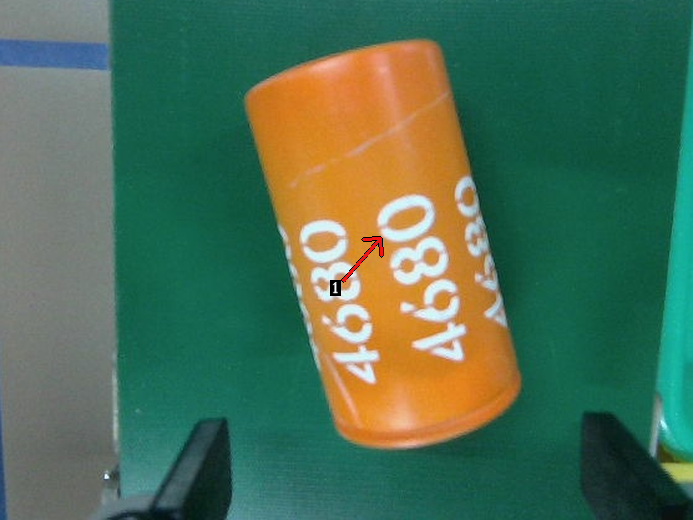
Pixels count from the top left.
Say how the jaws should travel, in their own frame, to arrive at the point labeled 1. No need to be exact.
The fingertips need to go 1 centimeter to the left, 6 centimeters up and 4 centimeters back.
